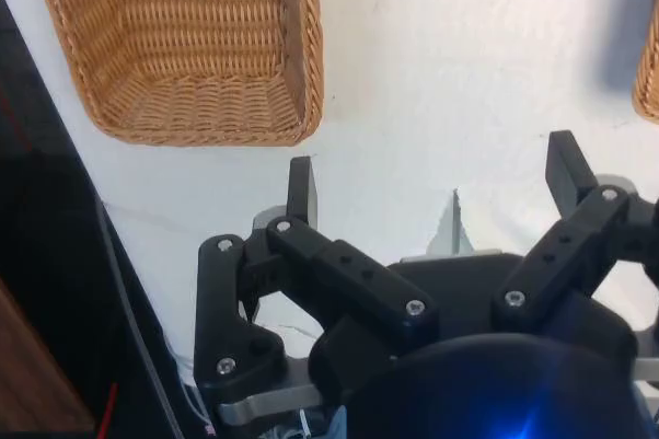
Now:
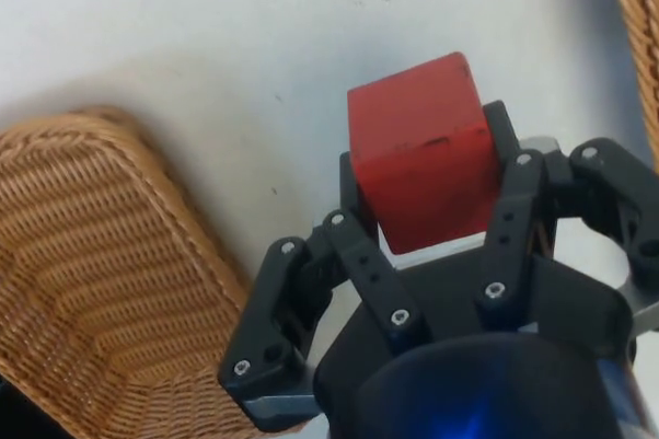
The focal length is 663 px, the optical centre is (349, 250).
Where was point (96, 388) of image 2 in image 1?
[109, 60]
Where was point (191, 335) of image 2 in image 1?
[216, 34]
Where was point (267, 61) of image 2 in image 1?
out of view
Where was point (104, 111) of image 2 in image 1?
out of view
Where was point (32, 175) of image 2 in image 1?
out of view
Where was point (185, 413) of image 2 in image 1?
[186, 111]
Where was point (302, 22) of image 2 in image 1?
out of view
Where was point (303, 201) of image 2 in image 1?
out of view
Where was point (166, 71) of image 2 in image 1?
out of view
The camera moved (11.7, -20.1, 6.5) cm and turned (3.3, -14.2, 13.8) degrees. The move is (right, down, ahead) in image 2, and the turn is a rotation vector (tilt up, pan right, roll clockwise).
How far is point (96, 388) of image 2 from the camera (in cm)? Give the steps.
In image 1: (109, 60)
Lens distortion: small
With the camera's turn undone = (109, 60) rotated by (-3.3, 14.2, -13.8) degrees = (253, 150)
Disparity in y = 150 − 388 = -238 px
Pixels from centre = 150 − 250 = -100 px
Depth = (focal length × move down − pixels from centre × move ahead) ÷ disparity = (663 × (-20.1) − (-100) × 6.5) ÷ (-238) = (-13326.3 − (-650)) ÷ (-238) = -12676.3 ÷ (-238) = 53.3 cm
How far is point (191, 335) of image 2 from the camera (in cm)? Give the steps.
In image 1: (216, 34)
Lens distortion: small
With the camera's turn undone = (216, 34) rotated by (-3.3, 14.2, -13.8) degrees = (340, 97)
Disparity in y = 97 − 335 = -238 px
Pixels from centre = 97 − 250 = -153 px
Depth = (focal length × move down − pixels from centre × move ahead) ÷ disparity = (663 × (-20.1) − (-153) × 6.5) ÷ (-238) = (-13326.3 − (-994.5)) ÷ (-238) = -12331.8 ÷ (-238) = 51.8 cm
